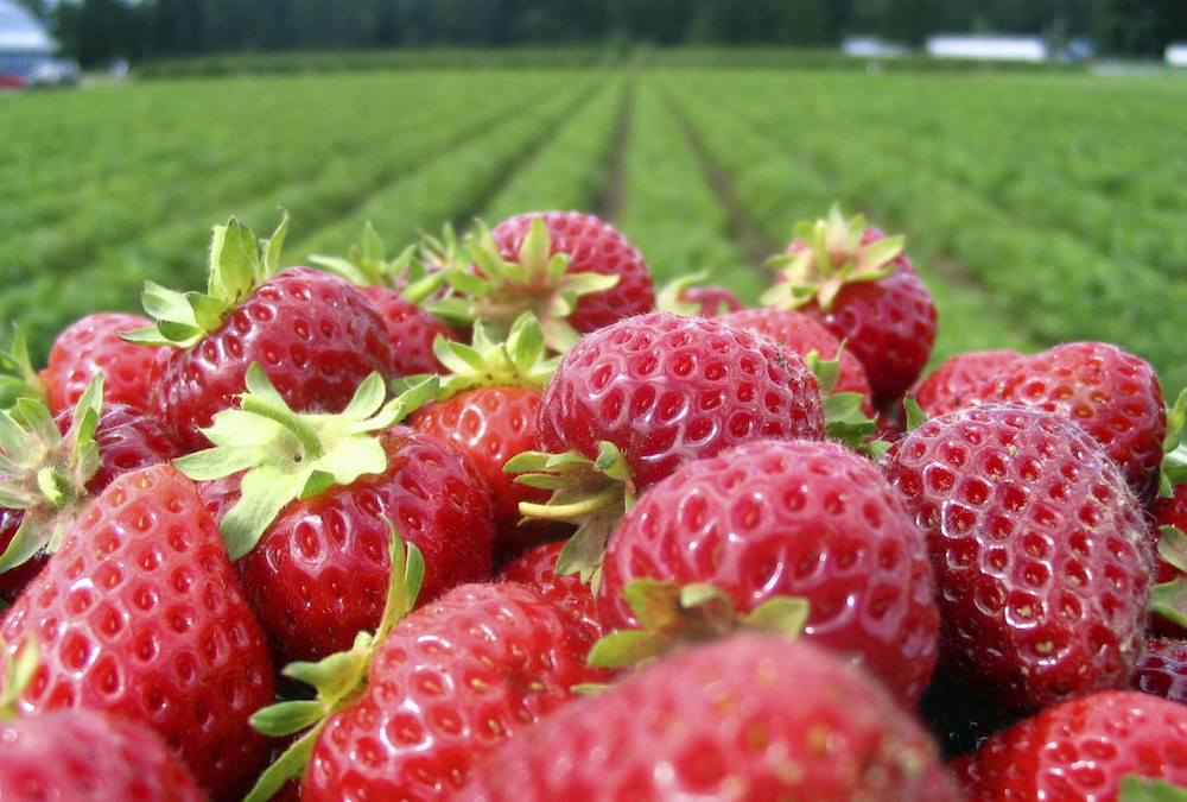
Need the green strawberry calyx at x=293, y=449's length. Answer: 3.2 centimeters, roughly.
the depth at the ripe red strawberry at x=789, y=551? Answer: Estimated at 13.9 centimeters.
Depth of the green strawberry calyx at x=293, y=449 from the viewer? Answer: I'd estimate 18.0 centimeters.
